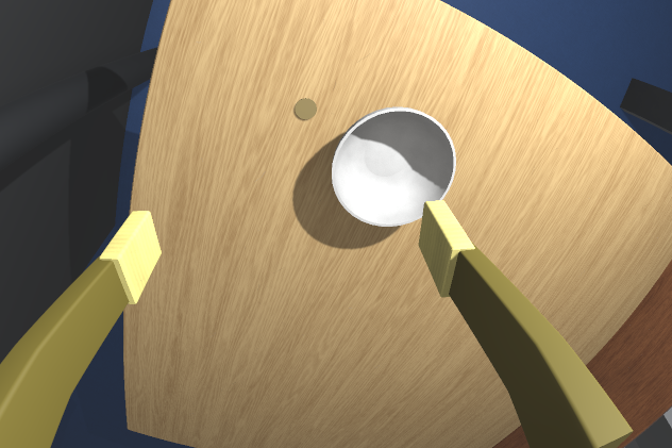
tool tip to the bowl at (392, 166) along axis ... 269 millimeters
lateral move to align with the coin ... Right 9 millimeters
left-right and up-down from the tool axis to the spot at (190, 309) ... Left 168 millimeters, down 316 millimeters
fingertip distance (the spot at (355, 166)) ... 288 millimeters
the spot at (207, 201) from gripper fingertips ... 319 millimeters
